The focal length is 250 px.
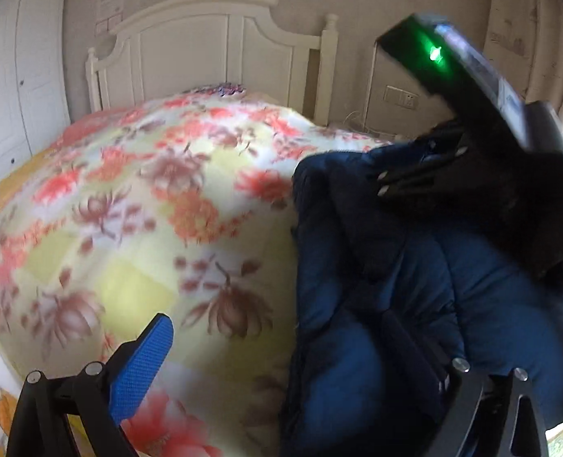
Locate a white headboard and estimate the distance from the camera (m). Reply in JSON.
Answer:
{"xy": [212, 54], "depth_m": 0.990}

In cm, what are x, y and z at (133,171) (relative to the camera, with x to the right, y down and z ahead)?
(-16.3, -6.5, 24.1)

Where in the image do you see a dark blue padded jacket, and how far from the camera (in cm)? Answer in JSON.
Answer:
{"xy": [379, 303], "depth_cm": 10.7}

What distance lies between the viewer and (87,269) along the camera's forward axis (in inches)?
6.05

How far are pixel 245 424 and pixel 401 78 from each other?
1.311m

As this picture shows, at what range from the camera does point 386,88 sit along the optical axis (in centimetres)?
99.0

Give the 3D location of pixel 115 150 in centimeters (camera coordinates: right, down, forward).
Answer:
(-22.4, -11.0, 27.7)

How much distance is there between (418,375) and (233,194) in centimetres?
25.5

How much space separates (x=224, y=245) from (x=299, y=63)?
1.087 metres

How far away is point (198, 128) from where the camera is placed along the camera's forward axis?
0.338m

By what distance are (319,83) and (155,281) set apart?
44.37 inches

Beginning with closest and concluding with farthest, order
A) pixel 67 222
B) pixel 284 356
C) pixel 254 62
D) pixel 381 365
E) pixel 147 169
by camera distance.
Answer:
1. pixel 381 365
2. pixel 284 356
3. pixel 67 222
4. pixel 147 169
5. pixel 254 62

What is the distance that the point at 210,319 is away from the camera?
16.8 centimetres

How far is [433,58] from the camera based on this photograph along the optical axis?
75mm

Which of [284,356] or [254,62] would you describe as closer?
[284,356]

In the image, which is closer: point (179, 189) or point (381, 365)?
point (381, 365)

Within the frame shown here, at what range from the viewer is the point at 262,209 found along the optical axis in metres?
0.272

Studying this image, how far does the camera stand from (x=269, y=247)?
0.751 feet

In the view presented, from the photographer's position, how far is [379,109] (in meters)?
1.057
